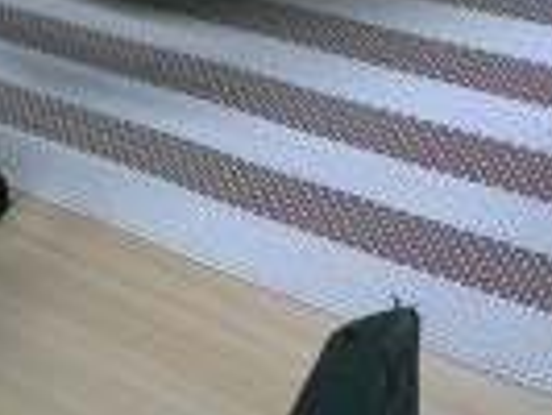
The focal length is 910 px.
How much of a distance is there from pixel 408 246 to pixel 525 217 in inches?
0.90

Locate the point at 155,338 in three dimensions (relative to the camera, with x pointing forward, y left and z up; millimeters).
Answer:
(183, 22, -25)

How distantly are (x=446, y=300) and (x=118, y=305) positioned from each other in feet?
0.22

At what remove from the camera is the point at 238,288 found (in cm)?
18.3

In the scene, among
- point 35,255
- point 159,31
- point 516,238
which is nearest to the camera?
point 516,238

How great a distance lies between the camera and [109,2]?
0.852 feet

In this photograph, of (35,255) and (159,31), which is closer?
(35,255)

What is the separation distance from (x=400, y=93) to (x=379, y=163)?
0.02 m

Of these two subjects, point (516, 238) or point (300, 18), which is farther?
point (300, 18)

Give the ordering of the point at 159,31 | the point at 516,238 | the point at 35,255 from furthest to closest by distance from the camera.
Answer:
the point at 159,31 → the point at 35,255 → the point at 516,238

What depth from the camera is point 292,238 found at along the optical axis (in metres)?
0.18

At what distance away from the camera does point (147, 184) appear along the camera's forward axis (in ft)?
0.69

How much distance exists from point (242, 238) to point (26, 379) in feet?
0.16

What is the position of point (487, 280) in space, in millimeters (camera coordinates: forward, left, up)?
(162, -38, -13)

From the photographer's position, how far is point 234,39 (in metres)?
0.23

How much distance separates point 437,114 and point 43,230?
3.50 inches

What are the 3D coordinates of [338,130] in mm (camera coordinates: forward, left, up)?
(200, -14, 16)

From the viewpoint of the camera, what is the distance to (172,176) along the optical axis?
0.21m

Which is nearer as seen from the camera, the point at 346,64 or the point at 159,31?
the point at 346,64

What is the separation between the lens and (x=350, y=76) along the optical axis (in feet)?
0.69

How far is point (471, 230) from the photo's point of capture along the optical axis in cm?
17.0

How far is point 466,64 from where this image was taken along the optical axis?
0.653 feet

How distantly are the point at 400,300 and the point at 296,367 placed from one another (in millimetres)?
22
